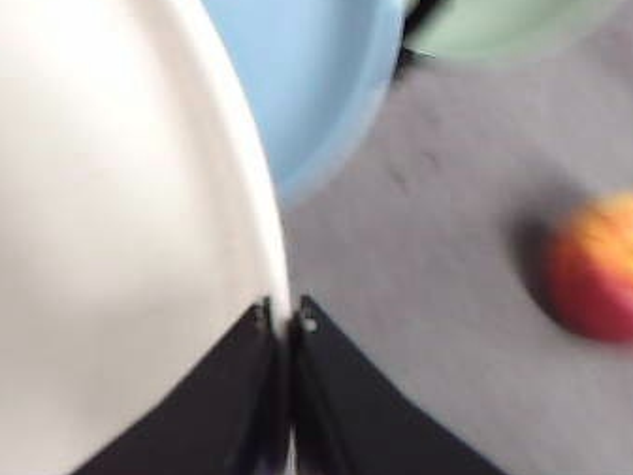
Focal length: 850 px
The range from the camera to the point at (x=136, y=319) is 15.1 centimeters.
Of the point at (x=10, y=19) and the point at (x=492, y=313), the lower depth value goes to the point at (x=10, y=19).
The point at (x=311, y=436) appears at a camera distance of 10.4 centimeters.
